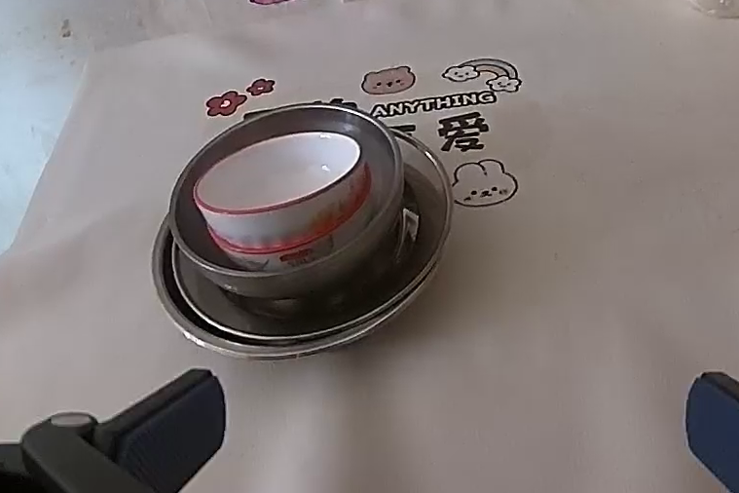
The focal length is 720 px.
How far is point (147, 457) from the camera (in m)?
0.092
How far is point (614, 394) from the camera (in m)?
0.331
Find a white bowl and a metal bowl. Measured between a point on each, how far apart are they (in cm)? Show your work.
White bowl: at (277, 197), depth ~ 35.5 cm
Metal bowl: at (379, 144), depth ~ 38.0 cm
Difference across the image ~ 5.6 cm
Depth difference = 38.0 - 35.5 = 2.5 cm
Distance = sqrt(difference across the image**2 + depth difference**2) = sqrt(5.6**2 + 2.5**2) = 6.1 cm
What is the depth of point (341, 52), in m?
0.563
